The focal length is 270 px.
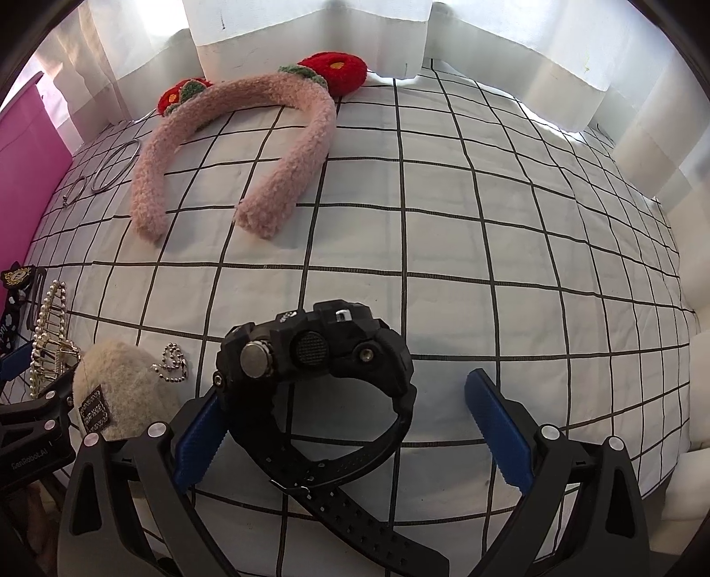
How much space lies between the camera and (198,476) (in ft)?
0.200

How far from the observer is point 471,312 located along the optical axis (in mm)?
121

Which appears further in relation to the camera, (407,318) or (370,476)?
(407,318)

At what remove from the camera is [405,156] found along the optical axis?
0.507 ft

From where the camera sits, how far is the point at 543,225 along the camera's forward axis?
14.0 cm

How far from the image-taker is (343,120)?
0.170 meters

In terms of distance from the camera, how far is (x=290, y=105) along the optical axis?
17.3 centimetres

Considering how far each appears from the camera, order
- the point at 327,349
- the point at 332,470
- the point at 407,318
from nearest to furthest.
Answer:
1. the point at 327,349
2. the point at 332,470
3. the point at 407,318

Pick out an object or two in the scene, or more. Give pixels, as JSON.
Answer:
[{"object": "ball chain", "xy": [171, 363]}]

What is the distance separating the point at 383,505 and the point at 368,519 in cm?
1.0

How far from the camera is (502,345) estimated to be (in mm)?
115

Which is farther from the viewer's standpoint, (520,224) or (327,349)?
(520,224)

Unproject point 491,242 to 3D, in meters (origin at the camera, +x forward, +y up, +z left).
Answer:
(0.134, 0.033, -0.073)

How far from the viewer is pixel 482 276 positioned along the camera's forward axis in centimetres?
12.7

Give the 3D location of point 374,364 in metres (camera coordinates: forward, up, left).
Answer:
(0.067, -0.015, -0.004)

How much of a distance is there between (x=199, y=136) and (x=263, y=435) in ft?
0.747

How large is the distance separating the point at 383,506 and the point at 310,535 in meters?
0.036

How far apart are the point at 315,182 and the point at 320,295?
7.1cm
